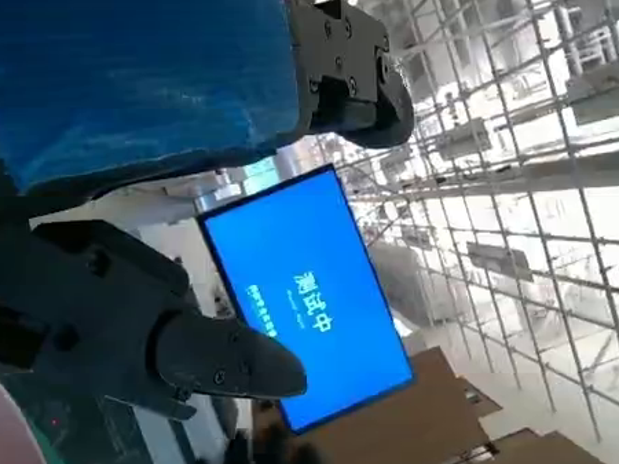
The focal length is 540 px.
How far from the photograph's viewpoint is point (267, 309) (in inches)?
53.29

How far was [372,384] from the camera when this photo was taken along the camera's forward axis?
1.34m

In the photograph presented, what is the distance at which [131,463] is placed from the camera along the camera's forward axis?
1514mm

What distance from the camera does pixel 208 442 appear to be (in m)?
1.16

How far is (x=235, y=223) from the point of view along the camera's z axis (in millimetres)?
1373

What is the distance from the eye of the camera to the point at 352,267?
1.37 metres

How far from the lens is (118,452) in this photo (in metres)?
1.51

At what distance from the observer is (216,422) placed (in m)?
1.21

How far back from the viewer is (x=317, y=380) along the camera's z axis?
1334 mm

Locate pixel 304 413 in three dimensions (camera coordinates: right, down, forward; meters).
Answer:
(-0.012, 0.448, 1.321)
